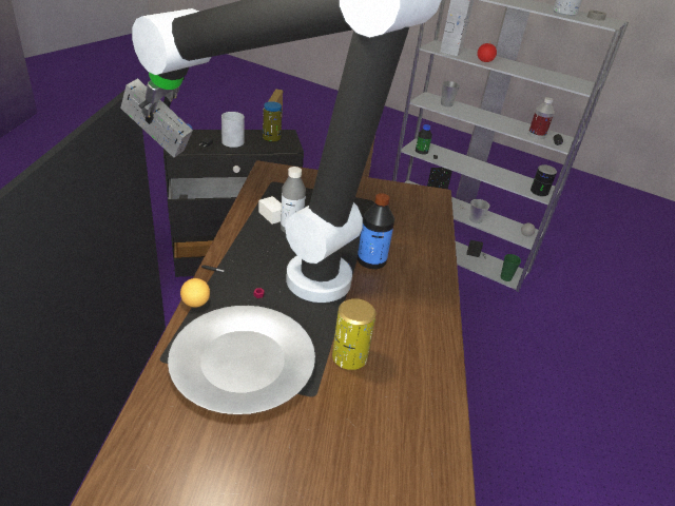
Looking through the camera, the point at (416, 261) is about one hundred thirty centimetres away.
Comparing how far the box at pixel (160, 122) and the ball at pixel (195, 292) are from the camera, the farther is the box.
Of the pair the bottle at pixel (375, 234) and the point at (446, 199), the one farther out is the point at (446, 199).
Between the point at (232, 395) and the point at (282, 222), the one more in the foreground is the point at (232, 395).
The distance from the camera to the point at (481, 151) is two hundred seventy-five centimetres.
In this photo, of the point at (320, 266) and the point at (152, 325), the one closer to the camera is the point at (320, 266).
